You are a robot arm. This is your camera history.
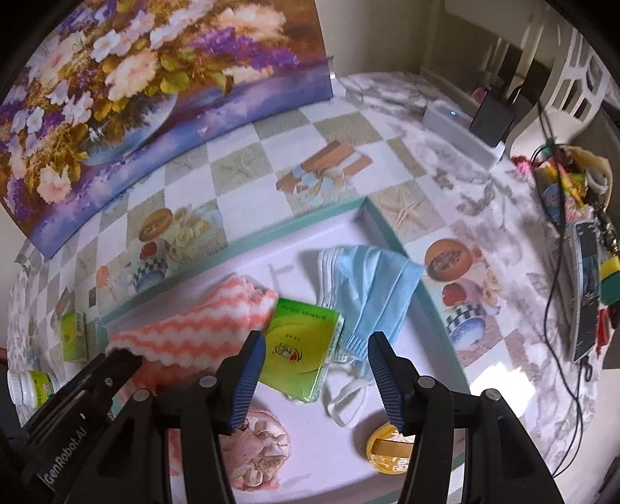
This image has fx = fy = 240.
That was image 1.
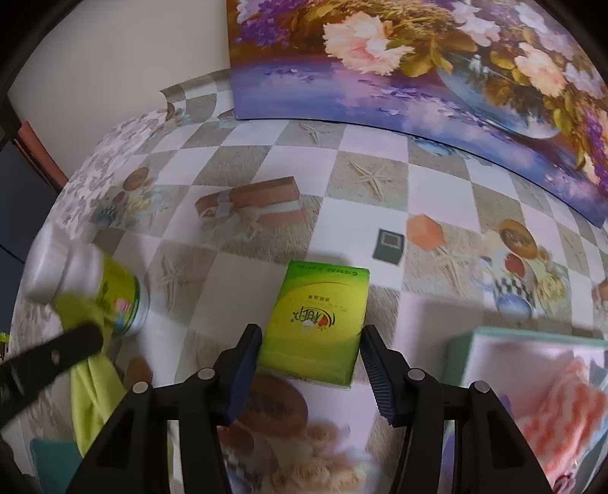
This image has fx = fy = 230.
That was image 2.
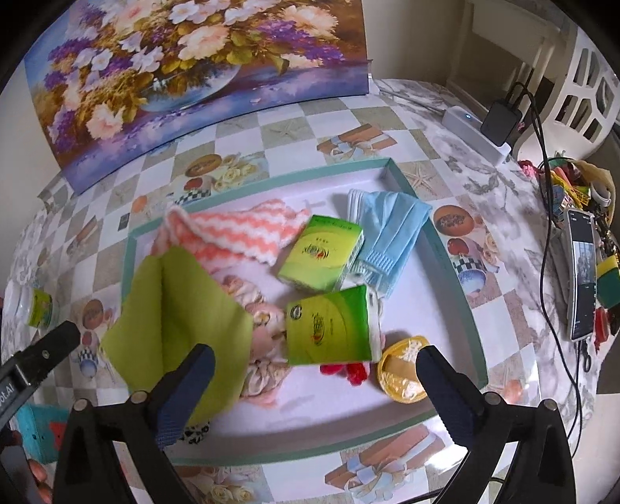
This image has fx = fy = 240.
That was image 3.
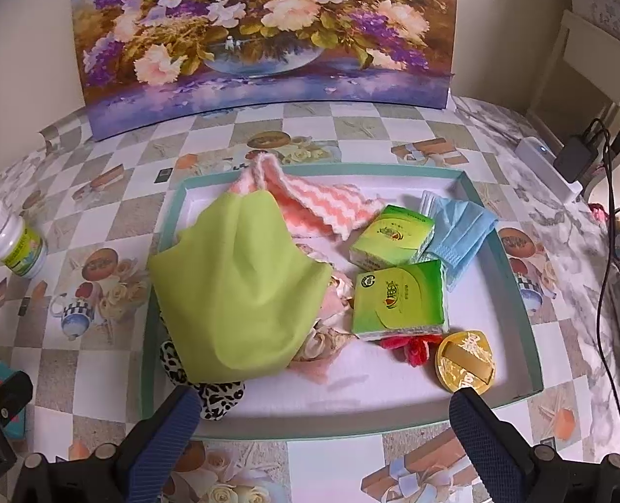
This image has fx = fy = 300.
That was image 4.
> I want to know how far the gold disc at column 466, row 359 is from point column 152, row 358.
Best guess: 24.6 cm.
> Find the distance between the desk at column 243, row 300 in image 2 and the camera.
Maybe 15.3 cm.
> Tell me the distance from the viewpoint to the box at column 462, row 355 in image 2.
Close to 10.0 cm.
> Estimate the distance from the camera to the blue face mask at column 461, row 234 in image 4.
Maybe 23.6 cm.
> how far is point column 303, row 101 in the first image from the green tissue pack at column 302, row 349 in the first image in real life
They're about 31.3 cm apart.
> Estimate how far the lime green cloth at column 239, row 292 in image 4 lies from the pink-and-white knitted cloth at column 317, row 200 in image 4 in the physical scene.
My estimate is 9.8 cm.
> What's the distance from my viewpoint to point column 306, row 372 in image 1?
The depth is 14.6 cm.
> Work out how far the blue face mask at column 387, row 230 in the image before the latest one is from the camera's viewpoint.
The blue face mask at column 387, row 230 in the image before the latest one sits about 19.4 cm away.
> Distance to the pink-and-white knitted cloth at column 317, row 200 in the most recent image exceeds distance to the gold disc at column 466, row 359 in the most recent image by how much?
Just about 4.7 cm.
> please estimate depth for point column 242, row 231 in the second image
17.6 cm, roughly.
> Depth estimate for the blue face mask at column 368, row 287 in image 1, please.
Approximately 16.4 cm.
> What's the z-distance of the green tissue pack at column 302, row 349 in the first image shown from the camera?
It's about 15.1 cm away.
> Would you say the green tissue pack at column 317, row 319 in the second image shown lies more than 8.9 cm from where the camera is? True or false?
true
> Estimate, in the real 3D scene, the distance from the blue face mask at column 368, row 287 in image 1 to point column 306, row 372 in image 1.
Just about 7.2 cm.
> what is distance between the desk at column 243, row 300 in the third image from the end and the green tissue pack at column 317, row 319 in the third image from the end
The distance is about 6.4 cm.
